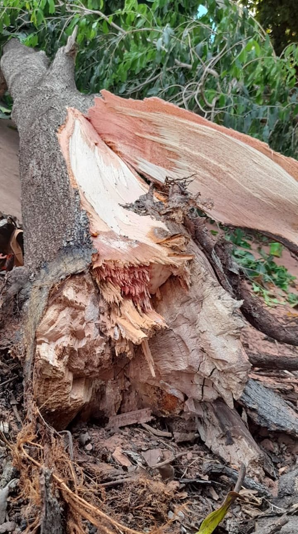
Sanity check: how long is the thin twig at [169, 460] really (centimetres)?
9
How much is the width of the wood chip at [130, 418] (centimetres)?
3
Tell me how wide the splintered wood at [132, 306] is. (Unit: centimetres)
45
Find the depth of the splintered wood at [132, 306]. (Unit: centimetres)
155
